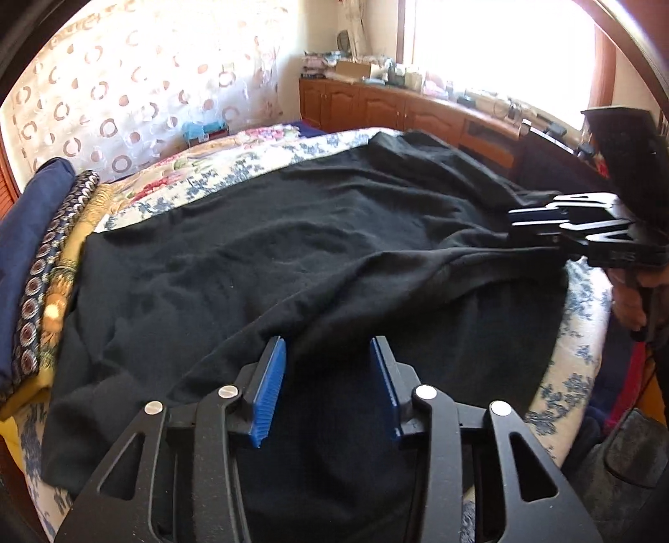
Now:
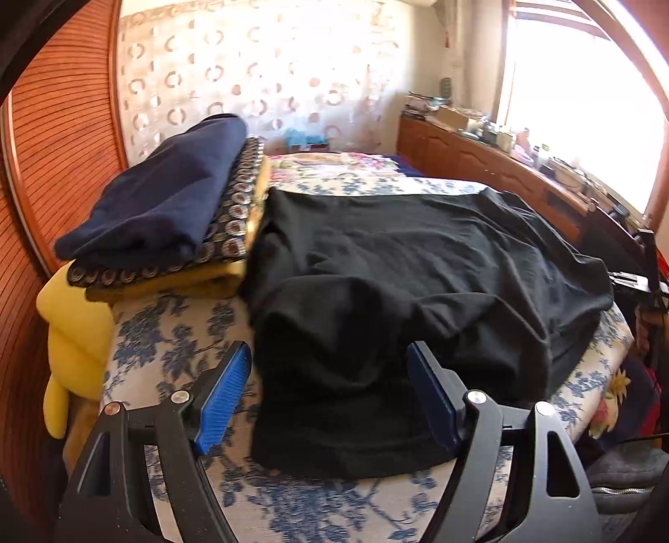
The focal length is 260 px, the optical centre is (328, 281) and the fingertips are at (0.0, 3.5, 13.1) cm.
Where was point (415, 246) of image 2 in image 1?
[256, 257]
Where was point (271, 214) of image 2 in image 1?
[79, 278]
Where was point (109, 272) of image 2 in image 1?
out of view
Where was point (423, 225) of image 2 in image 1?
[277, 215]
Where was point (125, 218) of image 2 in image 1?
out of view
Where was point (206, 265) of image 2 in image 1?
[21, 386]
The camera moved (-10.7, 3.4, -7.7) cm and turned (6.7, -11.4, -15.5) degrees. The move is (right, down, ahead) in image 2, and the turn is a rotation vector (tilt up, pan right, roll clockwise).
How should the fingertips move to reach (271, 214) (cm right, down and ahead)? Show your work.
In image 1: (79, 278)
Lens distortion: too large to triangulate
Estimated depth: about 24.5 cm
Right of the camera: about -5.6 cm
Down from the camera: about -6.6 cm
Offset = (right, down, depth) - fingertips = (-5.6, -6.6, 24.5) - (0.0, 3.5, 13.1) = (-5.6, -10.1, 11.4) cm
Is that point where the fingertips would close? no
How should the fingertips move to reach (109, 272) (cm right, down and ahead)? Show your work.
In image 1: out of view, so can't triangulate
Estimated depth: about 15.4 cm
Right of the camera: about -17.8 cm
Down from the camera: about -0.7 cm
Offset = (right, down, depth) - fingertips = (-17.8, -0.7, 15.4) - (0.0, 3.5, 13.1) = (-17.8, -4.2, 2.3) cm
Is that point where the fingertips would close? no
